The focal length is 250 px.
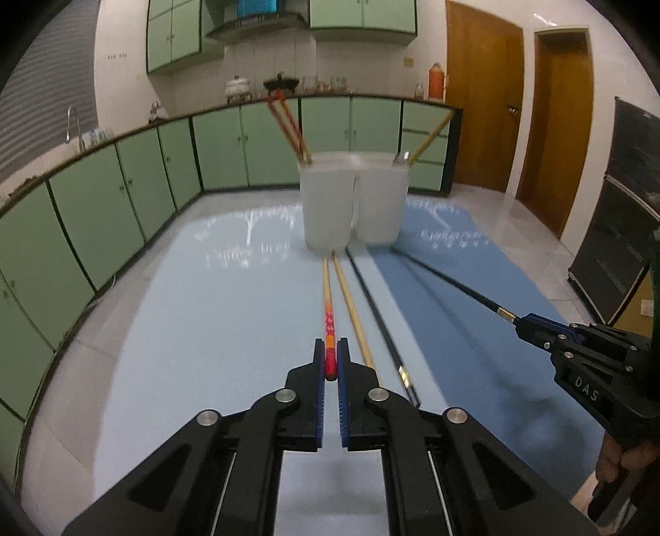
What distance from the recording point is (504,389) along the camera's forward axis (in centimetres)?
18.4

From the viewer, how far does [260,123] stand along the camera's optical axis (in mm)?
1590

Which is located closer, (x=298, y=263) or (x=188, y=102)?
(x=298, y=263)

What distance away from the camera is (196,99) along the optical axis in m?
1.814

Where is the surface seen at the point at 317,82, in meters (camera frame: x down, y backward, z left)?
(-1.477, -1.458, 0.095)

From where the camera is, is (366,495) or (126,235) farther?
(126,235)

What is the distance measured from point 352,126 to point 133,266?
173.7cm

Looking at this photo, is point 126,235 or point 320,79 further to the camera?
point 320,79

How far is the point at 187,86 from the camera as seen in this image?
1708mm

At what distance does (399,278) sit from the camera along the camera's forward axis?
310 mm

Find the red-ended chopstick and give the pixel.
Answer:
(328, 305)

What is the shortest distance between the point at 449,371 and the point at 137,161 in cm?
178.3

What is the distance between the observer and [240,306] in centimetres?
27.4

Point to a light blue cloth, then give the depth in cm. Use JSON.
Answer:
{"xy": [206, 313], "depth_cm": 26.4}

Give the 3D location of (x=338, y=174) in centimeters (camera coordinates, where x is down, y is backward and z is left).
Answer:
(-12.8, -28.6, -1.0)

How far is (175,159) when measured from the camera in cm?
150.6

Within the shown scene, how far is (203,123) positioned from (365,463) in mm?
2260

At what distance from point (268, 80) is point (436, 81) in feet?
4.294

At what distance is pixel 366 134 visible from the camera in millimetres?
1601
